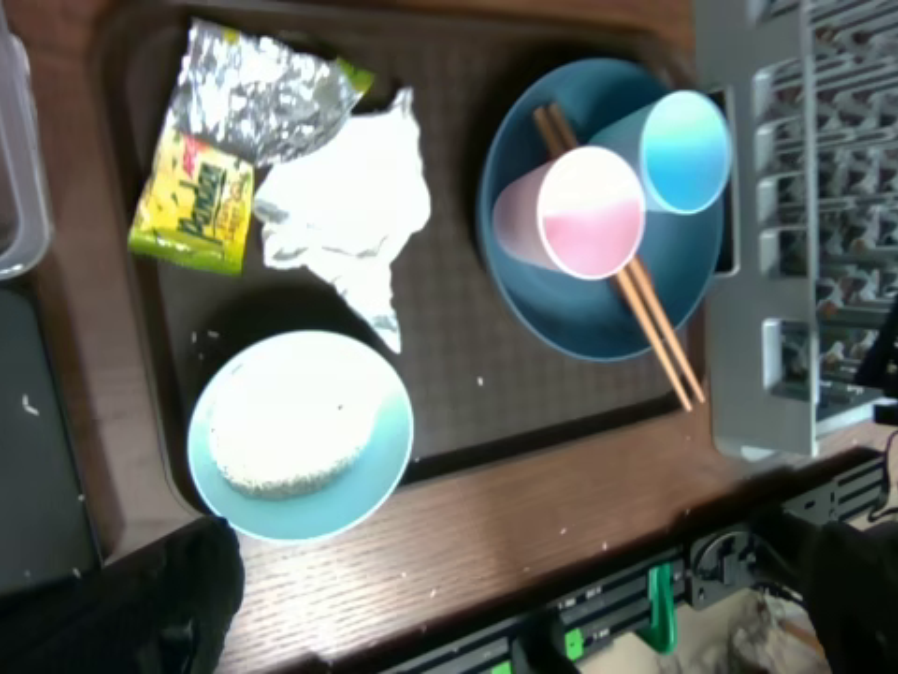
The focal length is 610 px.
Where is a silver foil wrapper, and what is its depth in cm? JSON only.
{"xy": [264, 100], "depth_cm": 33.0}
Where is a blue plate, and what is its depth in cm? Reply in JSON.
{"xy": [573, 311], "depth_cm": 45.8}
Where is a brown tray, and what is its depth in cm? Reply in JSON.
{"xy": [550, 399], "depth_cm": 46.2}
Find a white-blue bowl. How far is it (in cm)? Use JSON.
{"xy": [315, 515], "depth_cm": 35.4}
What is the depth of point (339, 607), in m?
0.40
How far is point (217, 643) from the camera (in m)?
0.09
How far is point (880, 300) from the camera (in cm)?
61.2
